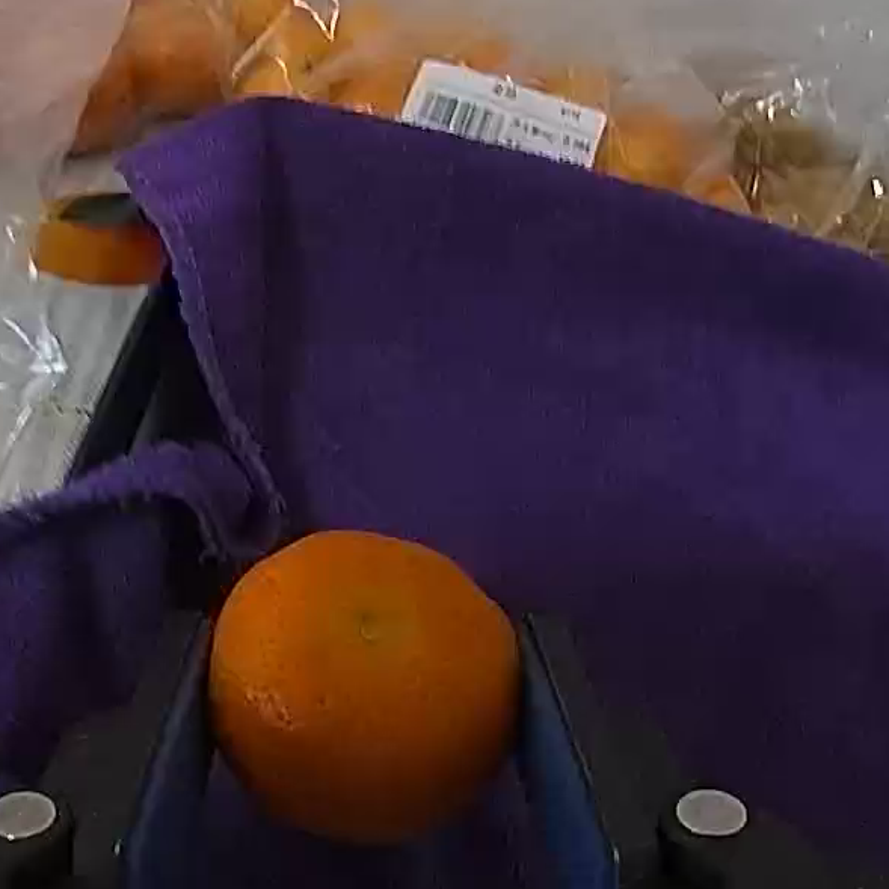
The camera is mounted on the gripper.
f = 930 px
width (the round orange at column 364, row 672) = 3.6 cm
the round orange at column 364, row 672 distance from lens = 10.0 cm
